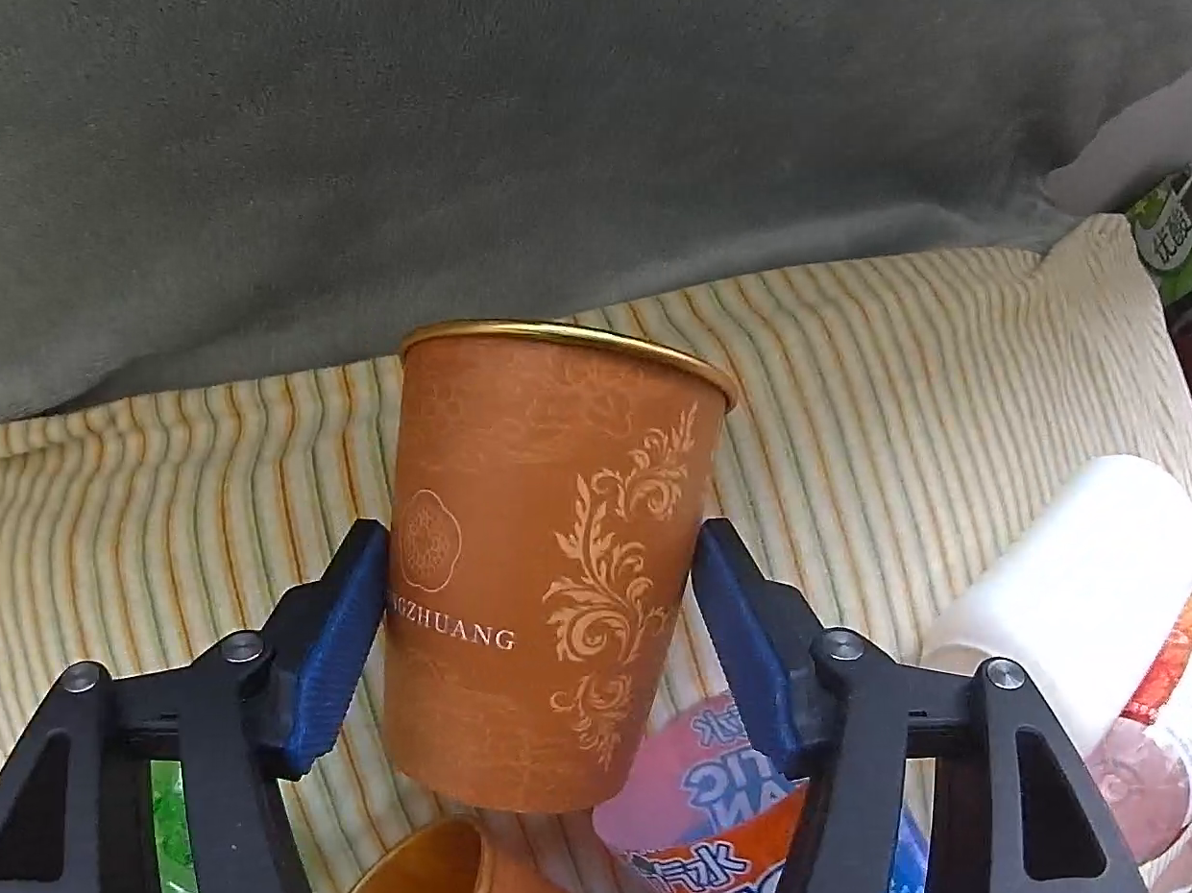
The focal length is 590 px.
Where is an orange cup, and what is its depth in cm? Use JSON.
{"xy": [551, 469], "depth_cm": 9.2}
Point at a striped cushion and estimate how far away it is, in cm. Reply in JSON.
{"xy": [925, 399], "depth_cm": 17.1}
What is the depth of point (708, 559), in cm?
10.5
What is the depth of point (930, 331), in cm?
18.0
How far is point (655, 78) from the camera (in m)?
0.162
